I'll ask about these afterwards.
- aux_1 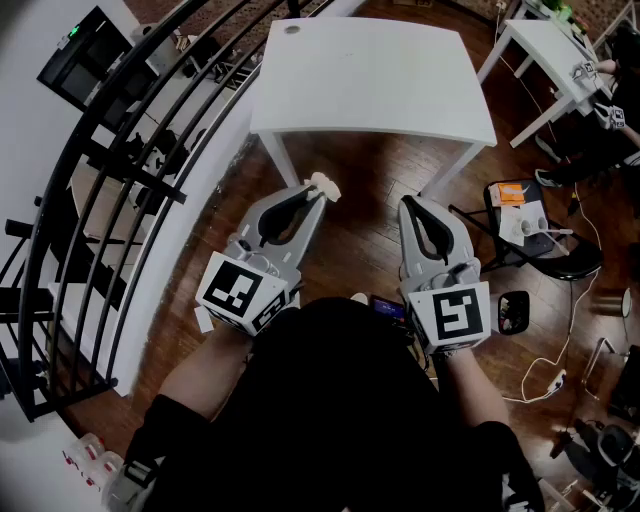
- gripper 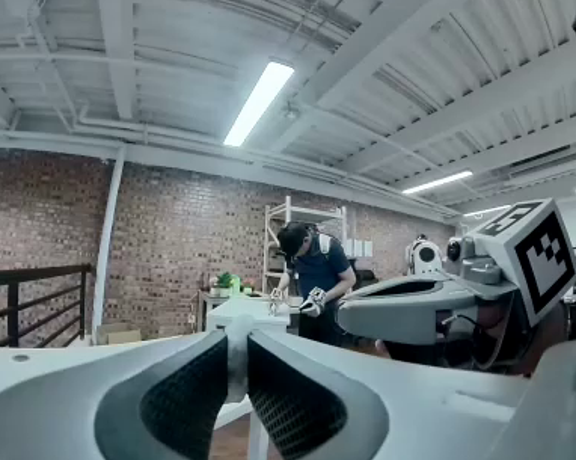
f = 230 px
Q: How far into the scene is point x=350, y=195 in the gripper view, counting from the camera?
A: 4.31 m
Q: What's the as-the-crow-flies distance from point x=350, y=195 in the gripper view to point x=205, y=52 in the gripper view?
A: 3.38 m
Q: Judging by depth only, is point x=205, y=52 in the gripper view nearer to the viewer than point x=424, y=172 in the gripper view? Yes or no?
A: yes
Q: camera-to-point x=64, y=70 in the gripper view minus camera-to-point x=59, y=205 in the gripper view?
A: -0.67 m
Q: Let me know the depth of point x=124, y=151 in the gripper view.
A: 2.48 m
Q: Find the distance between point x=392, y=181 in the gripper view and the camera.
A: 4.71 m
